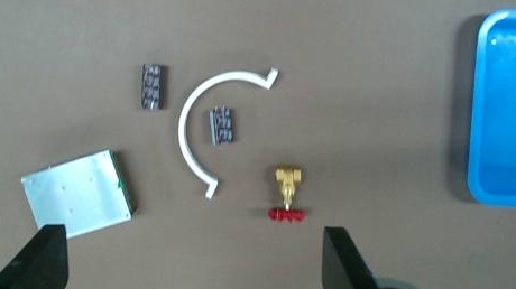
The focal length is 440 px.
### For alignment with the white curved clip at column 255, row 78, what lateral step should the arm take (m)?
0.054 metres right.

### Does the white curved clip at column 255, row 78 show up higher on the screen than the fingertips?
Yes.

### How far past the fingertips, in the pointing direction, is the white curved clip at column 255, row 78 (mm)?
Approximately 429 millimetres.

